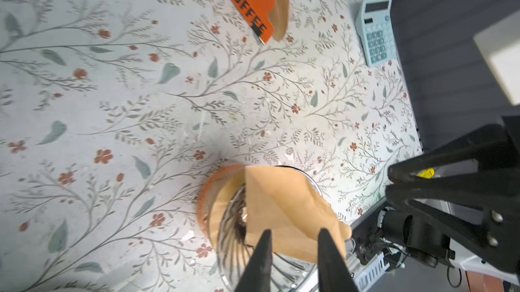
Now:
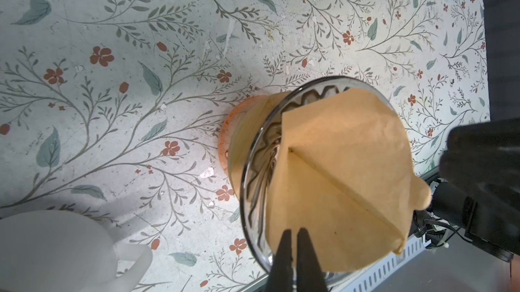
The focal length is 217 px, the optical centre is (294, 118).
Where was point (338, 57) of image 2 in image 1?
[289, 124]
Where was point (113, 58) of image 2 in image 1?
[112, 156]
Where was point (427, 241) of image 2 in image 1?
[386, 264]
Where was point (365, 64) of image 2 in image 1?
[311, 125]
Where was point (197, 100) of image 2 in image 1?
[178, 177]
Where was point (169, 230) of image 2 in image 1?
[157, 291]
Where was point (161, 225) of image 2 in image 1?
[150, 287]
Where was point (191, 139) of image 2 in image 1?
[174, 209]
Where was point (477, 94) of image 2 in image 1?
[407, 132]
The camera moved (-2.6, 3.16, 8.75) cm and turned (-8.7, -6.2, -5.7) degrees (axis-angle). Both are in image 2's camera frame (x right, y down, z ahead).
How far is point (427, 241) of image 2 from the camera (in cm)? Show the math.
Same point in image 1: (386, 264)
Lens distortion: small, but non-square pixels can throw off triangulation
Estimated depth ~ 42.0 cm
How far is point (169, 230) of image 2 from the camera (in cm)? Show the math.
Same point in image 1: (157, 291)
Lens distortion: small, but non-square pixels can throw off triangulation
Estimated depth ~ 22.4 cm
